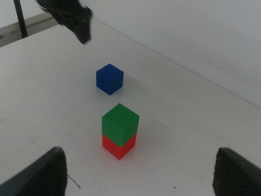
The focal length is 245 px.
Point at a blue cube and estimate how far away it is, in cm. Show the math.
Pixel: (110, 79)
Opposite edges: (97, 70), (121, 86)
Apparent size = √((121 - 97)² + (86 - 70)²) = 29 px
Physical size ≈ 7.5 cm
Depth = focal length · physical size / apparent size = 245 · 7.5 / 29 = 63.4 cm
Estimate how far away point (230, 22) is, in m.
0.589
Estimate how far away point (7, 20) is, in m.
0.841
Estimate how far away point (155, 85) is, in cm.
67.4
